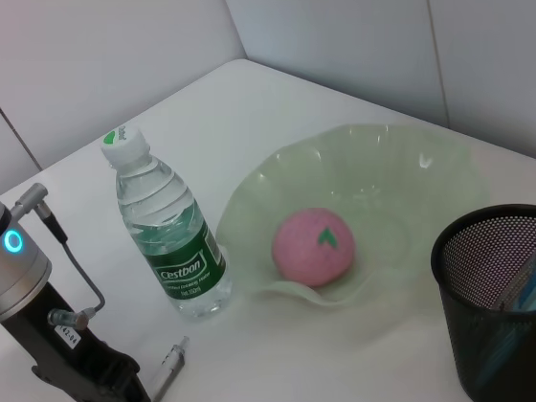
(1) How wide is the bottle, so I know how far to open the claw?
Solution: About 5.8 centimetres, judging by the image.
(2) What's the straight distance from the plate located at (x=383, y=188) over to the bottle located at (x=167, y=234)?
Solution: My estimate is 21.4 centimetres.
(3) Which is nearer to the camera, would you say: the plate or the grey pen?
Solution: The grey pen, by the look of it.
